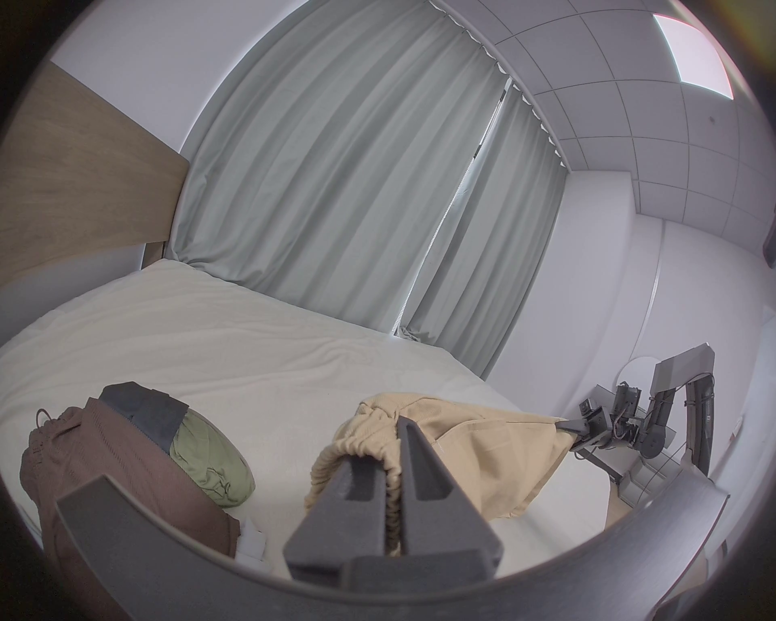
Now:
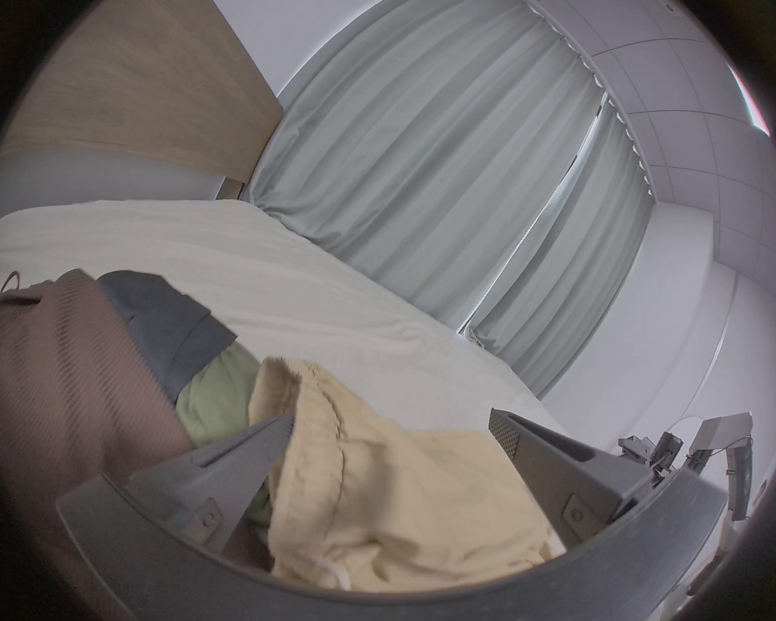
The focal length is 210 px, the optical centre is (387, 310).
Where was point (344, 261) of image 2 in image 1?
[270, 295]
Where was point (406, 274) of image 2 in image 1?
[330, 293]
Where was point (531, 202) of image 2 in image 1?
[437, 203]
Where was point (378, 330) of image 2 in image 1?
[299, 361]
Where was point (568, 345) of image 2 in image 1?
[501, 320]
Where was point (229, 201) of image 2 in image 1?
[155, 266]
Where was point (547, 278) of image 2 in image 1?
[465, 267]
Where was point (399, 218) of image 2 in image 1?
[313, 245]
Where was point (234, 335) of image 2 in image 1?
[187, 405]
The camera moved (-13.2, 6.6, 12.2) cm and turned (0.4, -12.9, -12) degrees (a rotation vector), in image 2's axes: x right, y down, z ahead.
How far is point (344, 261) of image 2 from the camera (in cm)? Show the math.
In image 1: (270, 295)
Lens distortion: too large to triangulate
Estimated depth ≈ 102.1 cm
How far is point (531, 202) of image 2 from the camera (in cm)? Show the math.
In image 1: (437, 203)
Lens distortion: too large to triangulate
Estimated depth ≈ 101.8 cm
